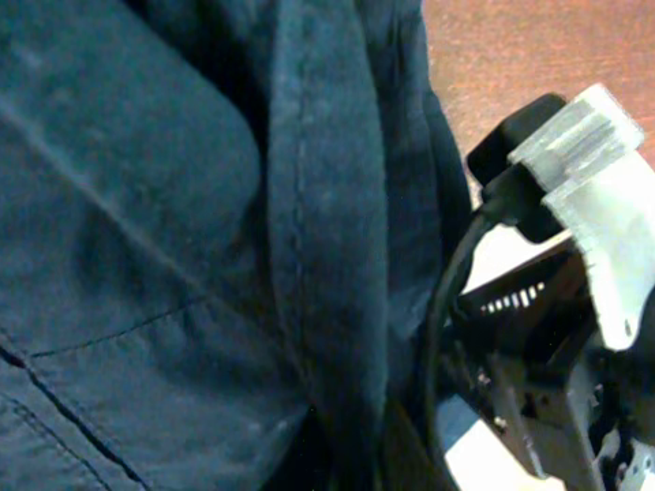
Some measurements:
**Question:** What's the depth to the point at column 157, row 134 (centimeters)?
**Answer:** ~17.9 cm

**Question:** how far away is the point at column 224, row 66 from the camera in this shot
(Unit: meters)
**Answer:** ~0.182 m

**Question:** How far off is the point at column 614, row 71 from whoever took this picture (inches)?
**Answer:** ~10.1 in

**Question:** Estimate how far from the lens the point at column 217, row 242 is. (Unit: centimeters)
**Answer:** ~19.2 cm

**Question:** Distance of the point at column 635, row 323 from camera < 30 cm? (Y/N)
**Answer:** Y

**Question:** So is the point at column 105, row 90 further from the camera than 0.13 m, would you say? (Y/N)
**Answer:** Y

